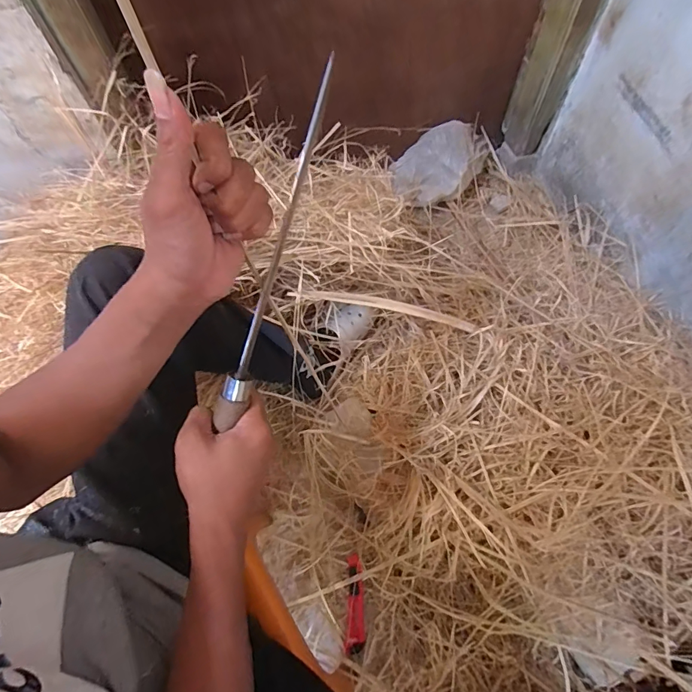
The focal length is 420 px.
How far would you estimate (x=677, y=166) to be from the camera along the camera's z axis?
694mm

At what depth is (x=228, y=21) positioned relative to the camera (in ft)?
2.491

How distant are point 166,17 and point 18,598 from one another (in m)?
0.867

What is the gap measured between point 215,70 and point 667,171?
84.9 centimetres

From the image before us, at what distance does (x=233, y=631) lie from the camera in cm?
32.7

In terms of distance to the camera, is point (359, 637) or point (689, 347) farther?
point (689, 347)

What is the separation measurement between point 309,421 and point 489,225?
62.1cm

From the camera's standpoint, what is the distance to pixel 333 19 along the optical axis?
0.810m

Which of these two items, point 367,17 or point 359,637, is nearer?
point 359,637

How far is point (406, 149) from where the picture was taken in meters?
0.999

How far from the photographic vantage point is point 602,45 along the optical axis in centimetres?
78.6

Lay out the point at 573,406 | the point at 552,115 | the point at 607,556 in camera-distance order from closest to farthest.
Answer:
the point at 607,556 < the point at 573,406 < the point at 552,115

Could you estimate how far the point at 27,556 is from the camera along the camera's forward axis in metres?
0.300

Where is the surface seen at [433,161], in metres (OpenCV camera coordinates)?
(0.201, -0.424, 0.967)

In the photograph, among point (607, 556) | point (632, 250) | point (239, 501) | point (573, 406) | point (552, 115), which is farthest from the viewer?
point (552, 115)

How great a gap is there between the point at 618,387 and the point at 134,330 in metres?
0.728

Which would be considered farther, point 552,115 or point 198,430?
point 552,115

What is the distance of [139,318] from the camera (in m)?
0.295

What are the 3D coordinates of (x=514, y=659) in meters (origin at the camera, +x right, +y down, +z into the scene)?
(0.243, 0.453, 0.605)

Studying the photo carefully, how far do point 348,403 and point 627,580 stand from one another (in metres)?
0.490

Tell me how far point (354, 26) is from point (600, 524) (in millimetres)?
982

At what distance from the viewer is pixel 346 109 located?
0.985 m

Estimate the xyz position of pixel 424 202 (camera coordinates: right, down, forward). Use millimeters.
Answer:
(188, -344, 1008)
